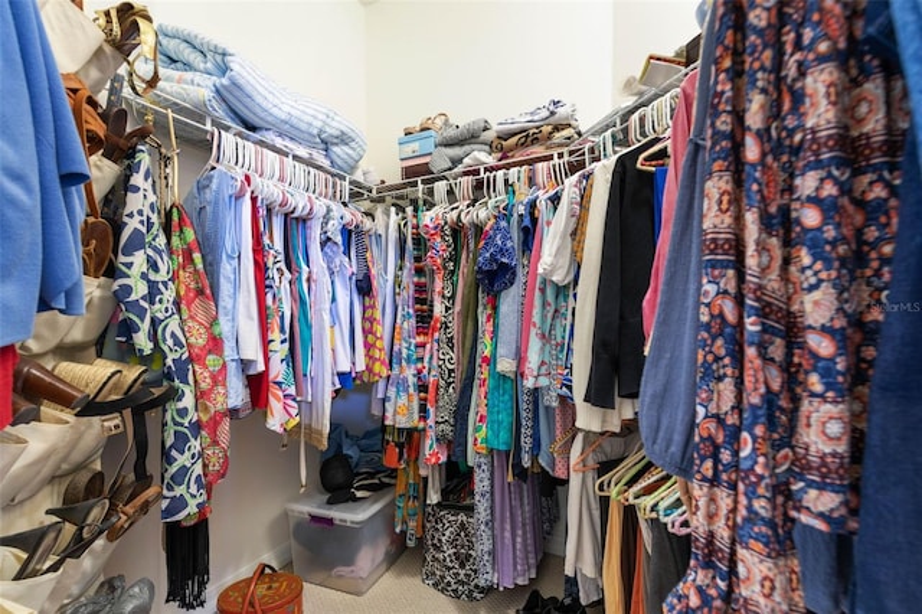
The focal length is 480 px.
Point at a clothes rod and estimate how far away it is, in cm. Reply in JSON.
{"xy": [247, 136], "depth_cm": 148.7}
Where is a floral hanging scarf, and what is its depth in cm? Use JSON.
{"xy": [202, 343], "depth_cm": 112.2}
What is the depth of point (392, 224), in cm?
175.4
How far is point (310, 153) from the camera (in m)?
1.67
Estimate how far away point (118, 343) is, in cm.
104.6
